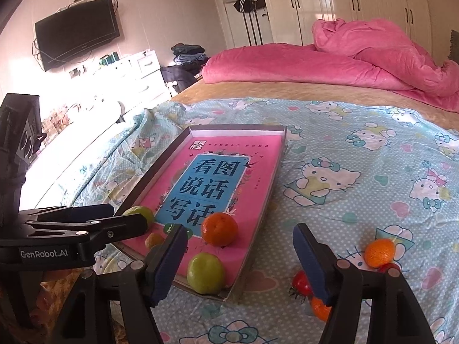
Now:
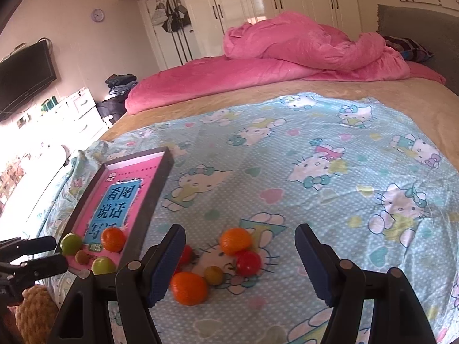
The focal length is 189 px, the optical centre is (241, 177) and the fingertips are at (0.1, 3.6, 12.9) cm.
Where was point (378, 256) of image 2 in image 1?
out of view
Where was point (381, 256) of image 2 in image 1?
out of view
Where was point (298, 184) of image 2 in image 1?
[419, 203]
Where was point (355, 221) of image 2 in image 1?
[456, 248]
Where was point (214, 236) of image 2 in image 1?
[353, 242]
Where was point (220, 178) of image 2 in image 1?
[350, 178]
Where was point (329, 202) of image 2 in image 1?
[441, 225]
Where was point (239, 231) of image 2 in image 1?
[389, 241]
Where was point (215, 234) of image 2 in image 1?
[354, 240]
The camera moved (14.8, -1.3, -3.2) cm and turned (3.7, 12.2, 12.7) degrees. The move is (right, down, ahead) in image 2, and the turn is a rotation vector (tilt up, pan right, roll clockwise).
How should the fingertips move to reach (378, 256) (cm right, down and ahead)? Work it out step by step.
In image 1: out of view, so can't triangulate
Depth ~ 15.8 cm
Right of the camera ~ 15.5 cm
Down from the camera ~ 8.9 cm
Offset = (right, down, depth) - fingertips = (15.5, 8.9, 15.8) - (0.1, 3.6, 12.9) = (15.4, 5.3, 2.9) cm
Between the fingers? no
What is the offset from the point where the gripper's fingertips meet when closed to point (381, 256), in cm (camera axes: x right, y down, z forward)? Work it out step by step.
In image 1: out of view, so can't triangulate
Depth ~ 15.6 cm
Right of the camera ~ 16.0 cm
Down from the camera ~ 9.1 cm
Offset = (right, down, depth) - fingertips = (16.0, 9.1, 15.6) - (0.1, 3.6, 12.9) = (15.9, 5.5, 2.7) cm
Between the fingers? no
